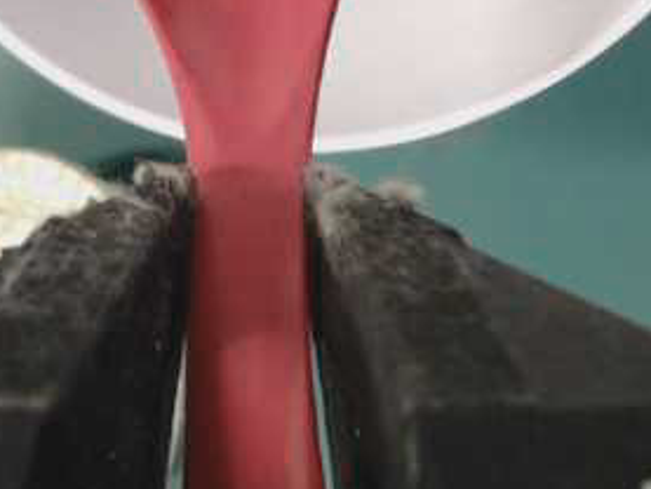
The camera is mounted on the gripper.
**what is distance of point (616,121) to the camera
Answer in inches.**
11.3

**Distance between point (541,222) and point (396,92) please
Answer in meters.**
0.065

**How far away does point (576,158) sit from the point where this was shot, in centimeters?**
29.0

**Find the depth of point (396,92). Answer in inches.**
9.4

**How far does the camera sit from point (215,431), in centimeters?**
15.4

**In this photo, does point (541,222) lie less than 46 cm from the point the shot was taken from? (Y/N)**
Y

